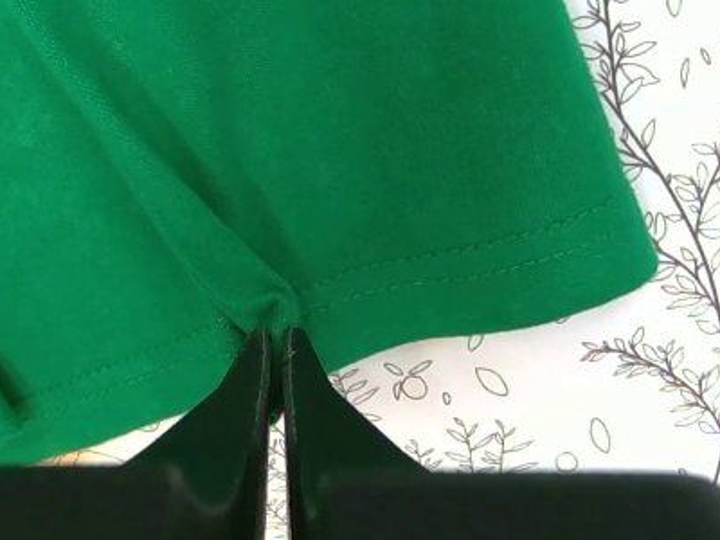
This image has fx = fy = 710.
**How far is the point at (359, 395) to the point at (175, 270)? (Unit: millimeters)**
56 mm

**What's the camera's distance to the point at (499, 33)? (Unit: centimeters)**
14.1 cm

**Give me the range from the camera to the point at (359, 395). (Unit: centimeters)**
18.0 cm

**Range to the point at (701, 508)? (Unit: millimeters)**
35 mm

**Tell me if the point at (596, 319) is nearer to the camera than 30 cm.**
yes

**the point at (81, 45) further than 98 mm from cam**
yes

